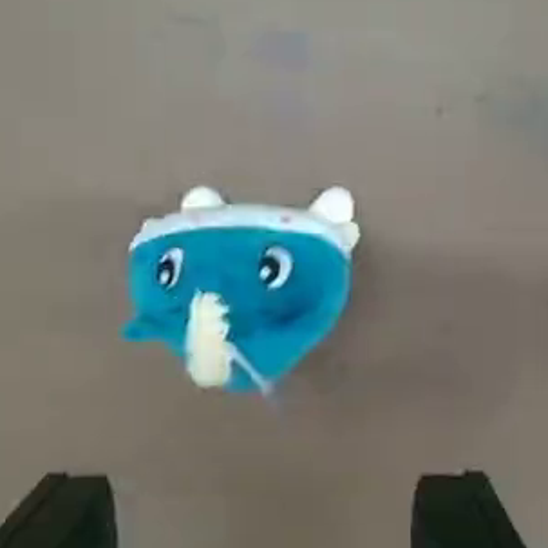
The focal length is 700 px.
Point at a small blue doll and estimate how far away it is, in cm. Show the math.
Position in the image: (239, 284)
Edges: (130, 280), (348, 292)
Apparent span = sqrt((348 - 130)^2 + (292 - 280)^2) = 218 px
Physical span: about 13.3 cm
Depth = focal length * physical span / apparent span = 700 * 13.3 / 218 = 42.7 cm
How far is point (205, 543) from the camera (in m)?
0.629
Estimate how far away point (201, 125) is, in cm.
55.5
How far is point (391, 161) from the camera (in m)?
0.559
